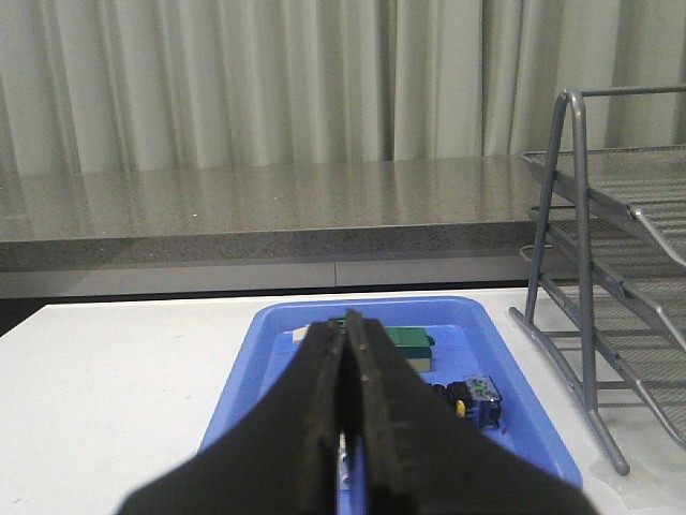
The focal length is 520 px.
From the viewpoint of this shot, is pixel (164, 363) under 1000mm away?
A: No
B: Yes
B
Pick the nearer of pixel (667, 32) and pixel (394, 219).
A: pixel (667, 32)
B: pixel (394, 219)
B
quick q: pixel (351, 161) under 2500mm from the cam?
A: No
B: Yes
B
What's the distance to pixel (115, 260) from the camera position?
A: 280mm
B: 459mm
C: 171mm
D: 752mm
D
